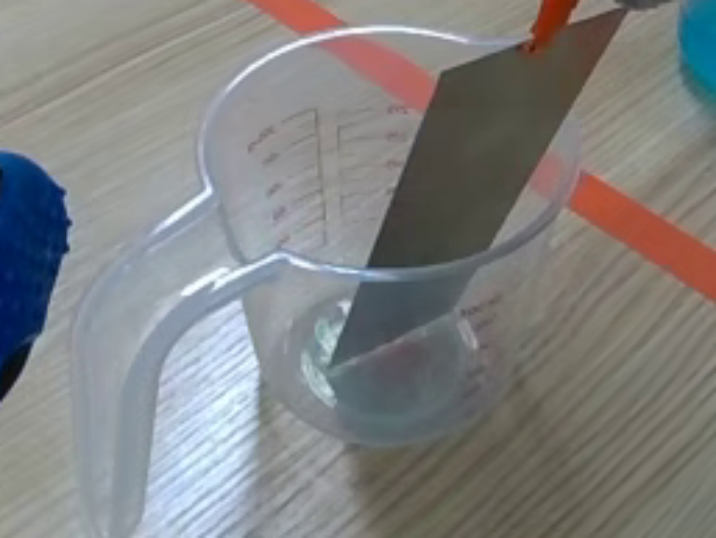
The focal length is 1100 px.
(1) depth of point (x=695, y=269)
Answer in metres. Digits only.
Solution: 0.354
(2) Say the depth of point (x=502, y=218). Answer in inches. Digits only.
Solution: 10.8
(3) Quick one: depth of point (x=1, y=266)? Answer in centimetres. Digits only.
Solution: 10.2
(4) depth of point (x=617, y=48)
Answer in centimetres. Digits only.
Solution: 44.0
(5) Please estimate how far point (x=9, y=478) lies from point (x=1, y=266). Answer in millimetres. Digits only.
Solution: 215
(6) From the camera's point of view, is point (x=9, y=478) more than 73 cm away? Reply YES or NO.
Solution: NO
